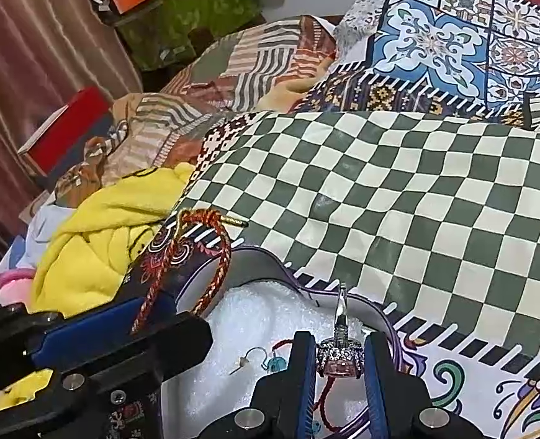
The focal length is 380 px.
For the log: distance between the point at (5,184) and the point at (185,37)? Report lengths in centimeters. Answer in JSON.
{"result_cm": 91.7}
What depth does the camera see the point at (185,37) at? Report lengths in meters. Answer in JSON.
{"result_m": 1.272}
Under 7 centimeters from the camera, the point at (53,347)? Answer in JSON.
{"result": false}
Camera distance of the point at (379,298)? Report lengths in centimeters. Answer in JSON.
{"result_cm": 16.4}
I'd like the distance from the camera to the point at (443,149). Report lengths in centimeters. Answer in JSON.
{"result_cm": 18.3}
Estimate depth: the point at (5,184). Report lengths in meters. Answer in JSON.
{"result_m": 1.304}
